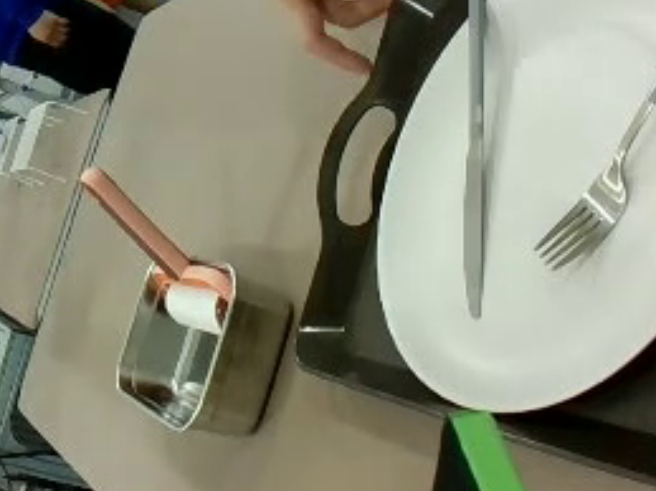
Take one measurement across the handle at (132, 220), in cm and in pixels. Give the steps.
Real span ≈ 10.9 cm
Edges: (86, 171), (182, 272)
Span in the image = √((182 − 86)² + (272 − 171)²) = 139 px
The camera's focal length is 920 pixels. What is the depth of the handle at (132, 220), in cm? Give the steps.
Depth = focal length × real span / span in the image = 920 × 10.9 / 139 = 72.1 cm
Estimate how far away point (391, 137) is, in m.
0.612
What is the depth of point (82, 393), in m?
1.017
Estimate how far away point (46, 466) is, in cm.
232.9
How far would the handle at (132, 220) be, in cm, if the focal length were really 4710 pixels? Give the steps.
Depth = focal length × real span / span in the image = 4710 × 10.9 / 139 = 369.3 cm
